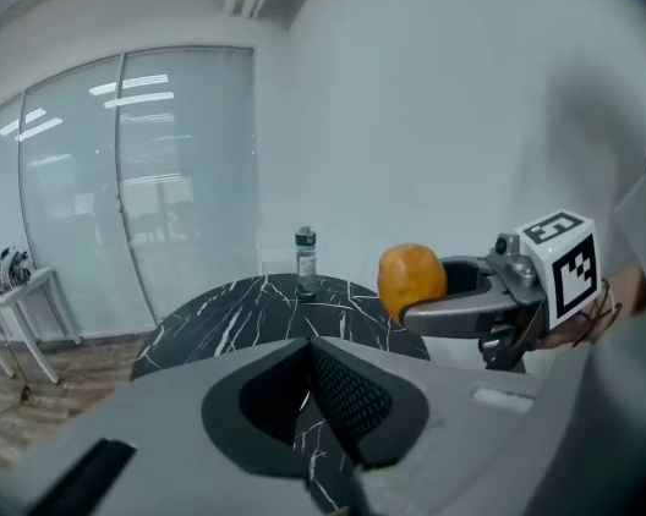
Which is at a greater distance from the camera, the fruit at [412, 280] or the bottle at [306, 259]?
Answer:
bottle
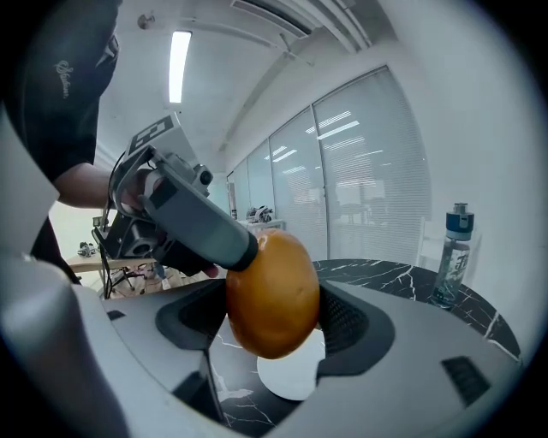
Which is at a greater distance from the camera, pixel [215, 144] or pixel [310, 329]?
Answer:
pixel [215, 144]
